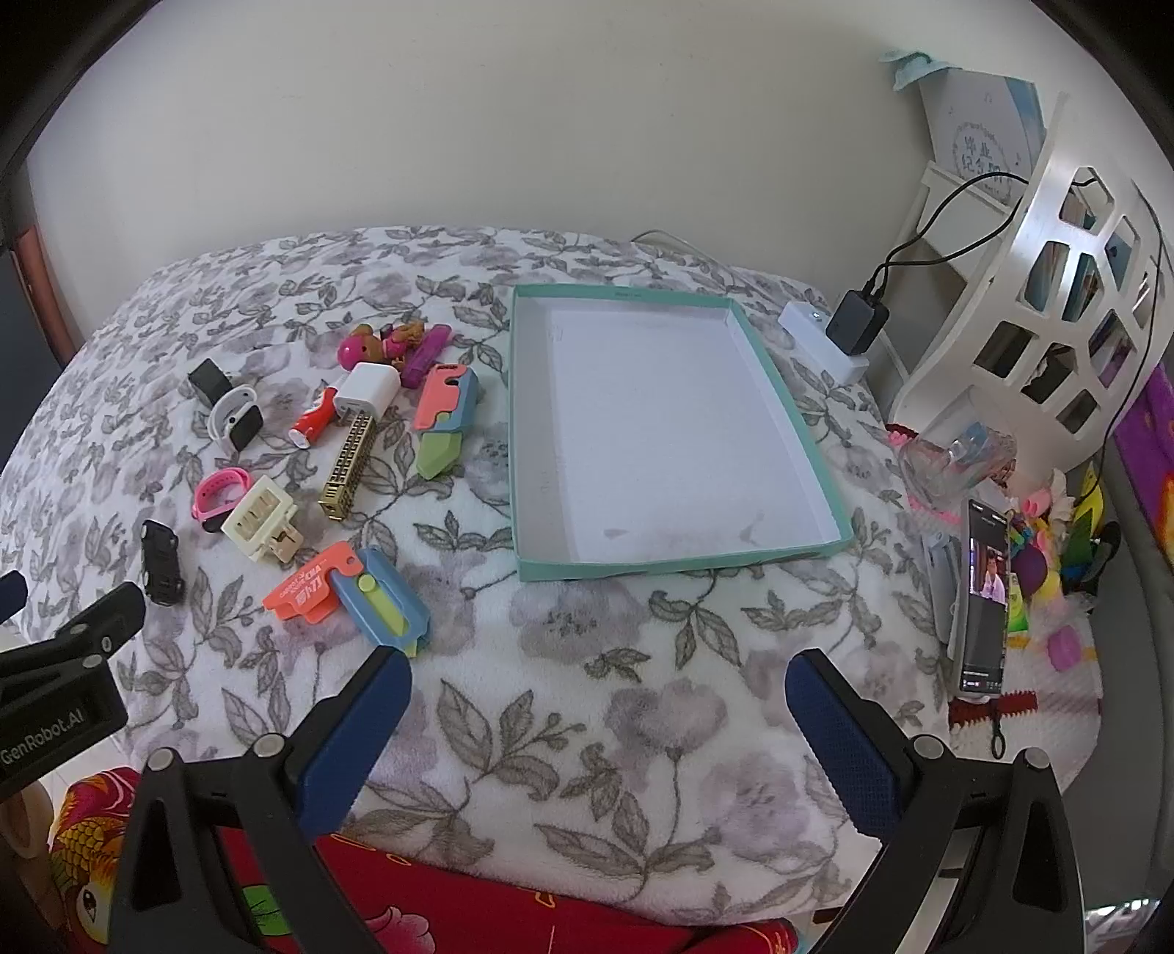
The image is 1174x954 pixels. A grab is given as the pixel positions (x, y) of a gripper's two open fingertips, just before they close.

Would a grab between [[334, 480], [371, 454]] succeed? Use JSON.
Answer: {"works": false, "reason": "finger_hits_object"}

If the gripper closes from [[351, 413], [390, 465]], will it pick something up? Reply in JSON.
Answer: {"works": false, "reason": "blocked"}

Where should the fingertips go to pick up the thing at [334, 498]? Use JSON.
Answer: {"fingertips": [[331, 462], [374, 476]]}

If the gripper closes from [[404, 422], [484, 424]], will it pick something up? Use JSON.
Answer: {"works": true}

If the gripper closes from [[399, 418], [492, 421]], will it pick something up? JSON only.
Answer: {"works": true}

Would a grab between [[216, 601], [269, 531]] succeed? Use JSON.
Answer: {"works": false, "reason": "finger_hits_object"}

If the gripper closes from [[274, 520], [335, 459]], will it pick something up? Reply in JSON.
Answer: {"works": false, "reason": "finger_hits_object"}

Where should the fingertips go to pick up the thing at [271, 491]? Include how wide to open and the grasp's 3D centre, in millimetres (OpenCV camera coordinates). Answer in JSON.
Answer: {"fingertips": [[226, 545], [311, 514]], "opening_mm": 75, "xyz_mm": [-226, 9, 251]}

